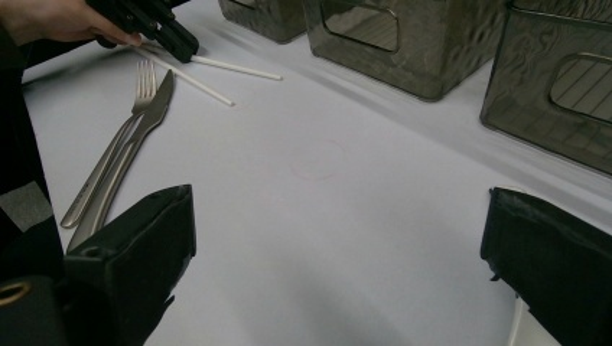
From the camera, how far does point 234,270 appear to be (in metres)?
0.18

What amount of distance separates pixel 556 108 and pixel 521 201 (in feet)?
0.43

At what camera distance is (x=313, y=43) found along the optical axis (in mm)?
309

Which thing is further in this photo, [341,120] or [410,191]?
[341,120]

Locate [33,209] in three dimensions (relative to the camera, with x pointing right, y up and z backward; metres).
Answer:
(-1.010, -0.137, -1.157)

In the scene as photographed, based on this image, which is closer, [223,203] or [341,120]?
[223,203]

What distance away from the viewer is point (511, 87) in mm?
182

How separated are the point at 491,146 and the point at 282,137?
14.4cm

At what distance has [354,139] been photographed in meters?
0.23

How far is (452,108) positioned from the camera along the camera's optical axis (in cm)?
22.7

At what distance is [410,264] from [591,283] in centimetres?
10.1

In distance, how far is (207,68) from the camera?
349 millimetres

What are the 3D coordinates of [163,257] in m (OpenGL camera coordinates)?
(-0.031, -0.019, -0.069)

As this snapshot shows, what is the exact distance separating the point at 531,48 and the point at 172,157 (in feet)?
0.82

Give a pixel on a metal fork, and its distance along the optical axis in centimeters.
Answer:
(106, 159), 26.6 centimeters

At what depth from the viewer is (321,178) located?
0.21 m

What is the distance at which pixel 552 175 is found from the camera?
0.17 metres

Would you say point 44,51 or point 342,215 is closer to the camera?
point 342,215
